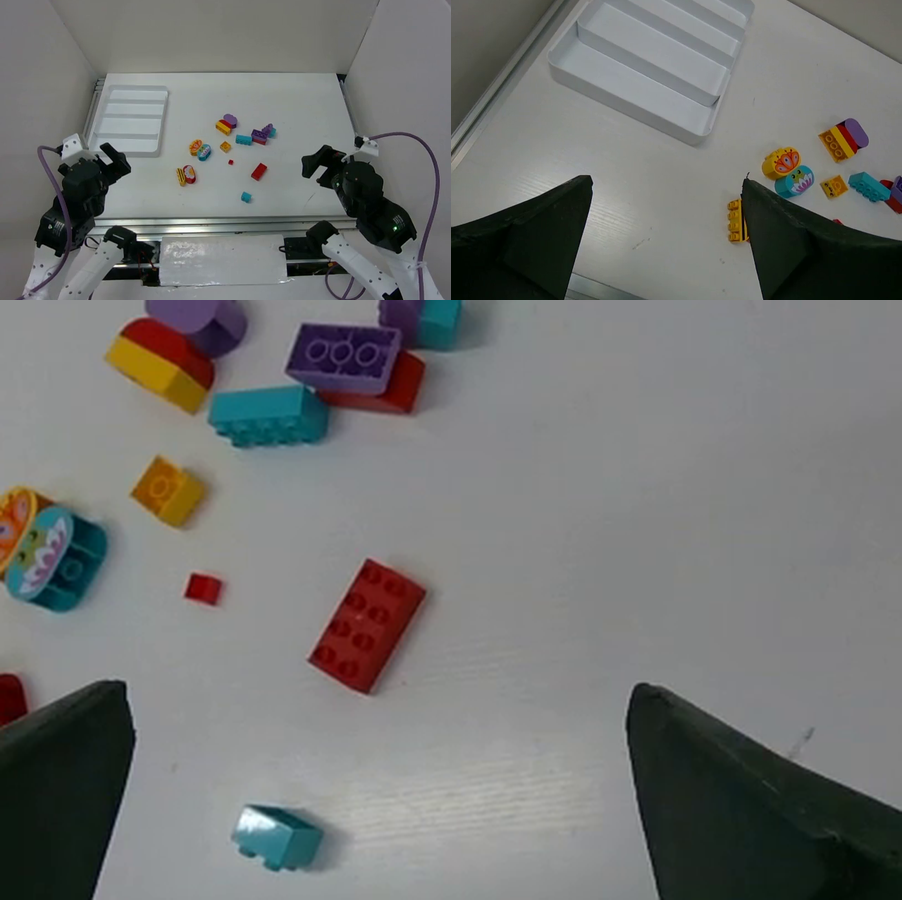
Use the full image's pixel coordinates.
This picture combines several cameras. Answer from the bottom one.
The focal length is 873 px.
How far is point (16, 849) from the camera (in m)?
0.108
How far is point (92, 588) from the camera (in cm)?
55.0
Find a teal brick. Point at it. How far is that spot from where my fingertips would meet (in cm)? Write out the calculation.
Where the fingertips would meet: pixel (374, 707), depth ≈ 14.9 cm
Teal brick: pixel (276, 837), depth ≈ 42.2 cm
Forward = object depth − fingertip depth = 42.2 − 14.9 = 27.3 cm
Right of the fingertips ≈ -5.9 cm
Down from the fingertips ≈ 9.9 cm
Total distance = √(forward² + right² + down²) = √(27.3² + (-5.9)² + 9.9²) = 29.6 cm
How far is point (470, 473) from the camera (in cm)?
46.8
